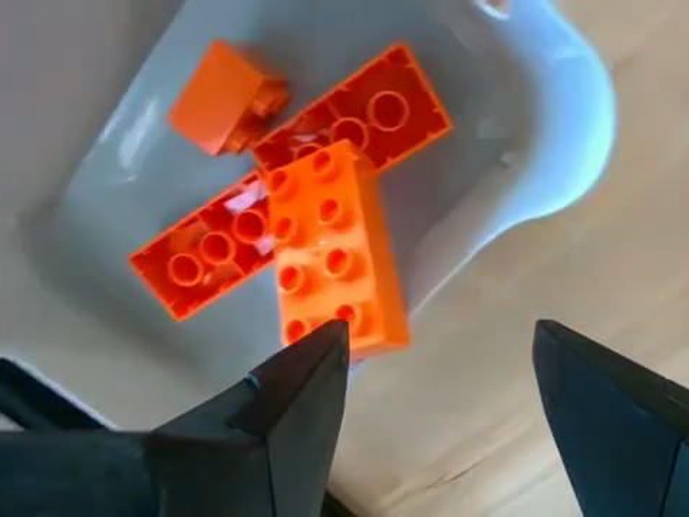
In the wrist camera view, aligning the jaws with the red block at [382, 109] takes a move of 18mm left and 50mm up.
Measured from the camera, the red block at [382, 109] is 155mm away.
